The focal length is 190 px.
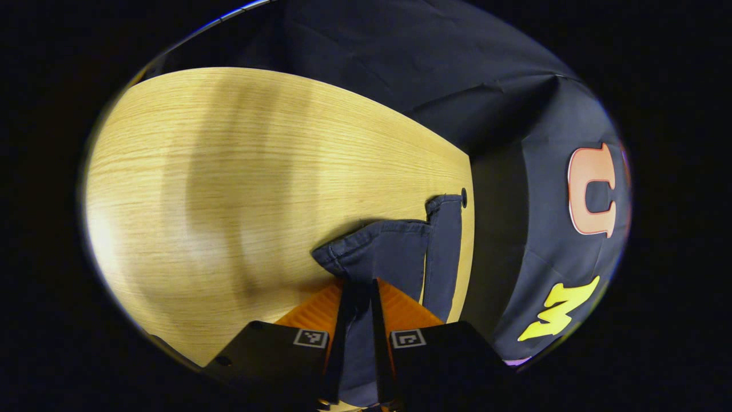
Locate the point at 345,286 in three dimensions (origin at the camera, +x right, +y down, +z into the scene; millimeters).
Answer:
(-15, 67, 127)

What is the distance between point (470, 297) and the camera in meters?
0.510

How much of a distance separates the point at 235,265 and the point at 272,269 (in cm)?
2.6

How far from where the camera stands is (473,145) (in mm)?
489

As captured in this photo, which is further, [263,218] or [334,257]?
[334,257]

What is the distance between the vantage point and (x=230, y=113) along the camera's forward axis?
81mm

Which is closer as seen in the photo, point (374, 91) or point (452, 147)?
point (452, 147)

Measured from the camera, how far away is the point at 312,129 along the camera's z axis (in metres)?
0.129

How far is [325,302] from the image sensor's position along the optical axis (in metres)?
0.100

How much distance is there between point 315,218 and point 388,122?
158 mm

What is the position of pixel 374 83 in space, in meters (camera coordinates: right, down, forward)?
(0.030, -0.454, 0.454)

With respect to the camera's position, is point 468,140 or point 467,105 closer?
point 467,105

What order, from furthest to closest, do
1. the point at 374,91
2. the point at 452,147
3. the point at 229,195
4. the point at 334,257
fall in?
the point at 374,91 → the point at 452,147 → the point at 334,257 → the point at 229,195

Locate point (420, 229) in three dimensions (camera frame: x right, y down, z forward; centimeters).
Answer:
(7.0, 2.9, 22.5)

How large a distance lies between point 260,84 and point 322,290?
0.602ft

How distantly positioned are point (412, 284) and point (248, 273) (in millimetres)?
198

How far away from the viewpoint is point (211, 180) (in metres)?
0.079

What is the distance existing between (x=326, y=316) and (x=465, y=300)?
67.3cm

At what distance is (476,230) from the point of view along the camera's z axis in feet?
1.686

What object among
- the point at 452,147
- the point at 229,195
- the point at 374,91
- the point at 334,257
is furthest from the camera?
the point at 374,91

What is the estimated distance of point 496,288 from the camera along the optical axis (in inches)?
16.92

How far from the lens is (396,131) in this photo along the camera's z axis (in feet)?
0.689

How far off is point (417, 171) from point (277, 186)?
0.189 metres
